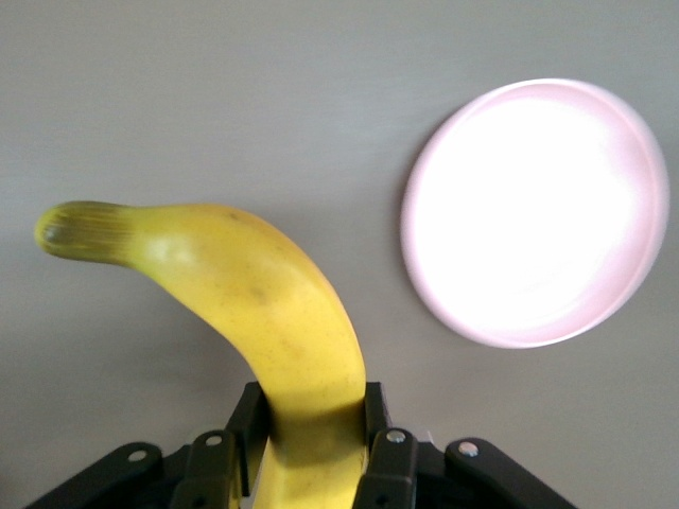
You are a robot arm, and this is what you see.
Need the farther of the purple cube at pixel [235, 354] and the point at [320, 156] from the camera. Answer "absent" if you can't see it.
absent
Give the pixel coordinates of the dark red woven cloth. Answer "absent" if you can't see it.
absent
